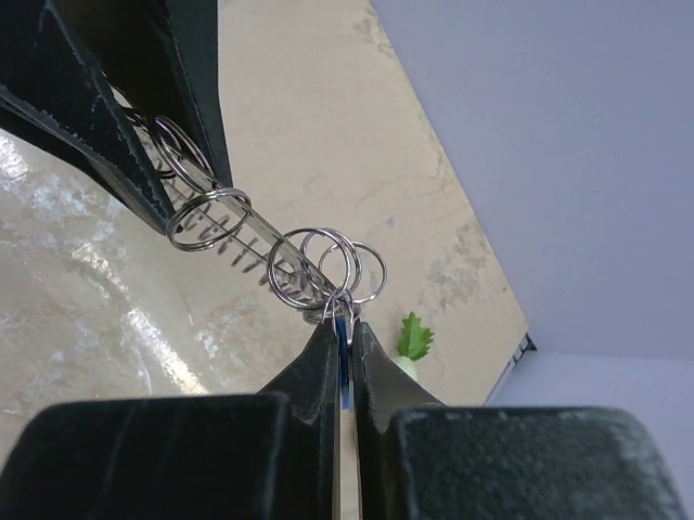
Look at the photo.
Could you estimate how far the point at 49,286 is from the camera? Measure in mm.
344 mm
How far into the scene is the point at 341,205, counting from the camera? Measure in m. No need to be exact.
0.53 m
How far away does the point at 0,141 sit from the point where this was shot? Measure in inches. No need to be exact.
13 in
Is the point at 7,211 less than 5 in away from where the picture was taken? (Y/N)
N
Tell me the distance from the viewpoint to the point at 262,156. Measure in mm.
464 mm
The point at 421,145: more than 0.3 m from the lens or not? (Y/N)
Y
